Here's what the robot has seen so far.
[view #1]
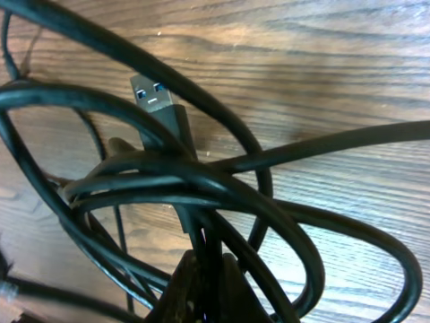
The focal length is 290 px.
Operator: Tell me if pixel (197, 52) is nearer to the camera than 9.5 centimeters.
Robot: no
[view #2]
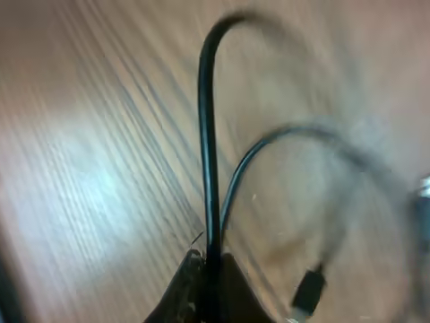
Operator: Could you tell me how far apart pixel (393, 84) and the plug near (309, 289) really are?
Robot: 14.4 centimeters or so.
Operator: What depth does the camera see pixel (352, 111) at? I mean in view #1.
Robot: Estimated at 16.2 centimeters.
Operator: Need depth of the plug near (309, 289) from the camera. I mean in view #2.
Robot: 19.9 centimeters, roughly.
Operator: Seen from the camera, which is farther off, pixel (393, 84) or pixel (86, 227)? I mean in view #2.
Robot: That would be pixel (86, 227).
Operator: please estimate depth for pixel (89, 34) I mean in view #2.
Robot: Pixel (89, 34) sits about 20.4 centimeters away.
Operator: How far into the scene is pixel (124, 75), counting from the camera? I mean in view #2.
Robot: Its depth is about 20.3 centimeters.
